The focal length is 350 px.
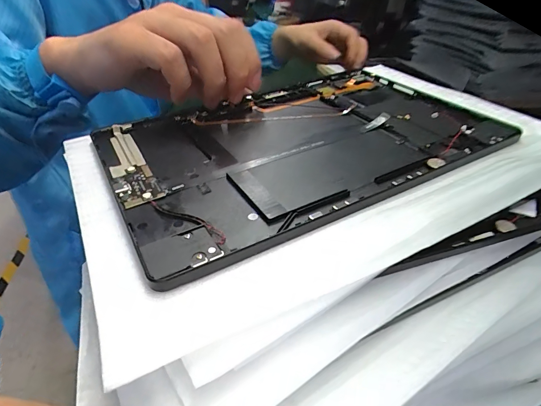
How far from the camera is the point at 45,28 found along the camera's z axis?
358mm

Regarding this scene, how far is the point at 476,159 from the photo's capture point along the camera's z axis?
19.7 cm

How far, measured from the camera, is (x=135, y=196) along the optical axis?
0.586 feet

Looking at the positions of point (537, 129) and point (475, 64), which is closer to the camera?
point (537, 129)

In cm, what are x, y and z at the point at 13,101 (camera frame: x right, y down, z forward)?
(-19.9, -7.8, 27.1)

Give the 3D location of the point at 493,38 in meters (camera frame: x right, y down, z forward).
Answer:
(0.320, -0.236, 0.503)

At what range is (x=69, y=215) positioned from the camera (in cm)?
49.8

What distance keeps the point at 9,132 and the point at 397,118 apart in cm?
30.5

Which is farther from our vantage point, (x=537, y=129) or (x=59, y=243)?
(x=59, y=243)

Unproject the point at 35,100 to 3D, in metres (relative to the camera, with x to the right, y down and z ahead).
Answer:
(-0.183, -0.080, 0.272)

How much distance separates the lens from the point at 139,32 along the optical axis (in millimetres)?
225

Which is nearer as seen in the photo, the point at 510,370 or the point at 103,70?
the point at 510,370

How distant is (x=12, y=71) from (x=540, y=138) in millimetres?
370

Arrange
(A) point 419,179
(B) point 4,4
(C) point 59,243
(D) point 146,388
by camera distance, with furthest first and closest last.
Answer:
(C) point 59,243
(B) point 4,4
(A) point 419,179
(D) point 146,388

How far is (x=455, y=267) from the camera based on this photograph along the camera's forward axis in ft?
0.569

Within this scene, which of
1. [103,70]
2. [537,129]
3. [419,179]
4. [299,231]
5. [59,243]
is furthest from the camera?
[59,243]

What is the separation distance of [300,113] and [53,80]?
7.33 inches

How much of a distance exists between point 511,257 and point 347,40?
0.345 meters

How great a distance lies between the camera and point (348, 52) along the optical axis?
0.461 meters

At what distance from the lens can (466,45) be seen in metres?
0.555

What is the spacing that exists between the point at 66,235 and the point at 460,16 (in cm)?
68.6

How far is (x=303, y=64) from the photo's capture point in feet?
1.754

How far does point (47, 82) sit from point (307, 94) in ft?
0.647
